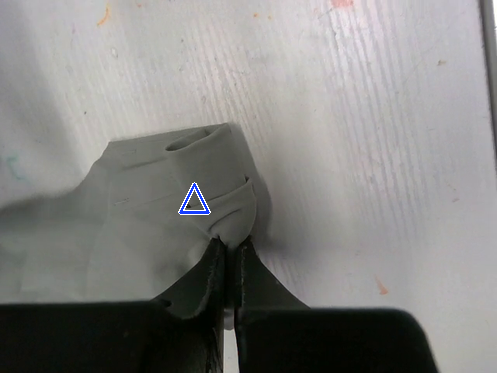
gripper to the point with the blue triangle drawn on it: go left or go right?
Left
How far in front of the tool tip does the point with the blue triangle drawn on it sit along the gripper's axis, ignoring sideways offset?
0.6 centimetres
